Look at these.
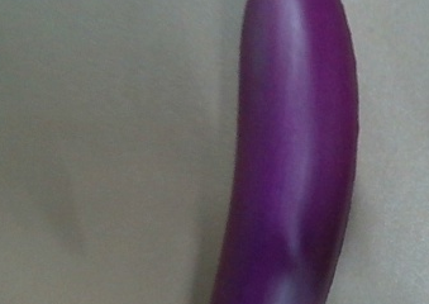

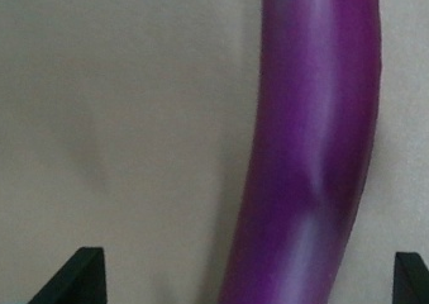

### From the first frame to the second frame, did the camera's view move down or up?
down

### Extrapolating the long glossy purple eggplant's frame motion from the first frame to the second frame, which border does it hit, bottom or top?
top

